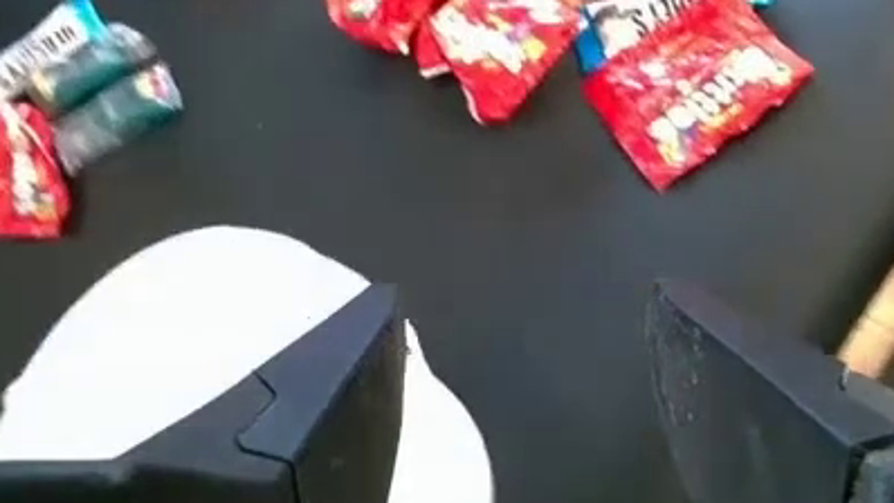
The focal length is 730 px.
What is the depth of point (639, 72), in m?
0.335
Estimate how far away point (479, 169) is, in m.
0.346
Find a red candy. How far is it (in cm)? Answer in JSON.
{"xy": [686, 90], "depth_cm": 32.0}
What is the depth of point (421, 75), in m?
0.368
